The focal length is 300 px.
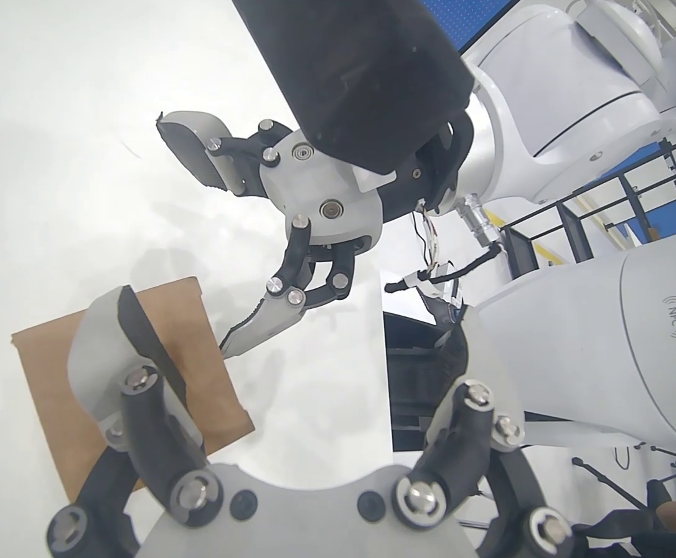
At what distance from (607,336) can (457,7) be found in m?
3.167

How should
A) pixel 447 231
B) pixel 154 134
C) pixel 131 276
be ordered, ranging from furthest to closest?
1. pixel 447 231
2. pixel 154 134
3. pixel 131 276

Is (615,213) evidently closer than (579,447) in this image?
No

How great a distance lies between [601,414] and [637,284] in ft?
0.455

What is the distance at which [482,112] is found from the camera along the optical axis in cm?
15.1

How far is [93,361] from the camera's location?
0.074 metres

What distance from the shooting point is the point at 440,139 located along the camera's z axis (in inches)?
5.64

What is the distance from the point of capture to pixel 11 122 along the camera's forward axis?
190 mm

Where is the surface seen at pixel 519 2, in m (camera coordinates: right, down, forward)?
(1.444, -2.188, 2.384)

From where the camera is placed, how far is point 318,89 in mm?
63

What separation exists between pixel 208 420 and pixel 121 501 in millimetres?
60

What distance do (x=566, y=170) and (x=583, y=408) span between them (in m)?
0.290

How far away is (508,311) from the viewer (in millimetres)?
427

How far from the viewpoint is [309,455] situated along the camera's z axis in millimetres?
253

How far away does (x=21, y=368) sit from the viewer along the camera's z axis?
0.152 meters

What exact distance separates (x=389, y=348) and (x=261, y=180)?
66.8 centimetres

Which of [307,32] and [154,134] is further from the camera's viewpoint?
[154,134]

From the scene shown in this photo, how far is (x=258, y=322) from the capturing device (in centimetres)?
14.5

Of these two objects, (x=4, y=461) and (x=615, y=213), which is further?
(x=615, y=213)

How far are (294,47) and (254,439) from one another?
0.250 meters

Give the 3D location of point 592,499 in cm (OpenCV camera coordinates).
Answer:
(173.9, 148.1, 191.7)

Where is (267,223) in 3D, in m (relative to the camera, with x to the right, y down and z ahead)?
(-0.074, -0.058, 0.313)

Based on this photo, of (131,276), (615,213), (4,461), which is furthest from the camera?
(615,213)
